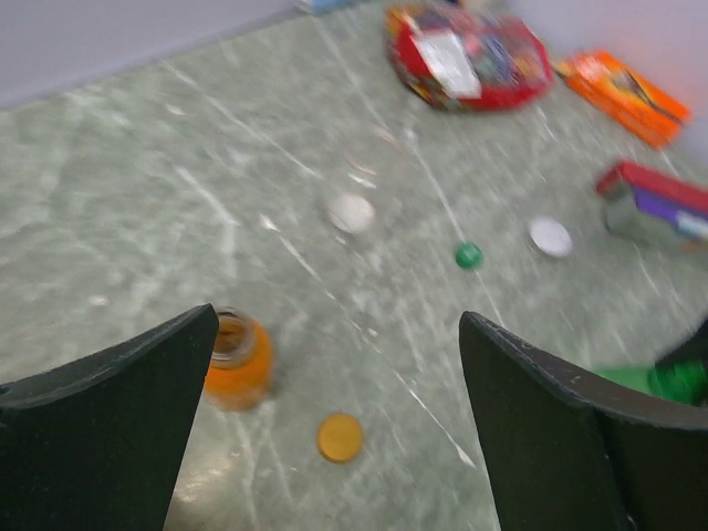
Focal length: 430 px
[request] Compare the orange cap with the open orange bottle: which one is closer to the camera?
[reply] The open orange bottle
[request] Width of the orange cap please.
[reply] Approximately 40mm
